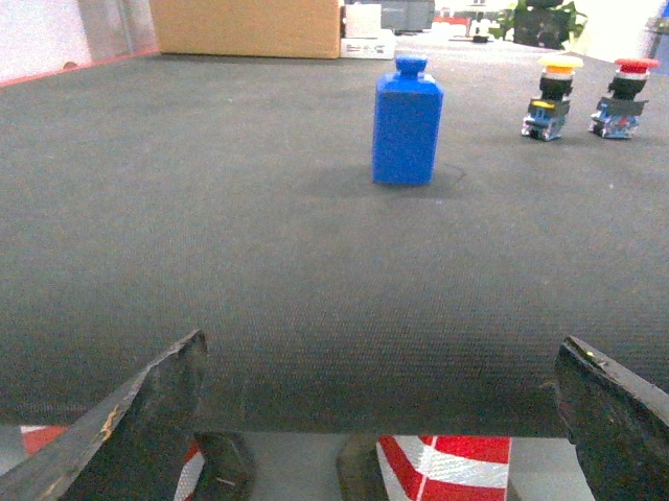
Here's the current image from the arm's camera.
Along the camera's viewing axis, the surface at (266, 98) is 24.1 in out.
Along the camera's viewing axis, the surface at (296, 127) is 18.5 in out.
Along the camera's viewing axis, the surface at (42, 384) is 7.4 in out.
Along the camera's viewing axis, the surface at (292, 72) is 33.1 in out.
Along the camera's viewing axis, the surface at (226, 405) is 7.4 in out.
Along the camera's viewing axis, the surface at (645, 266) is 9.2 in out.
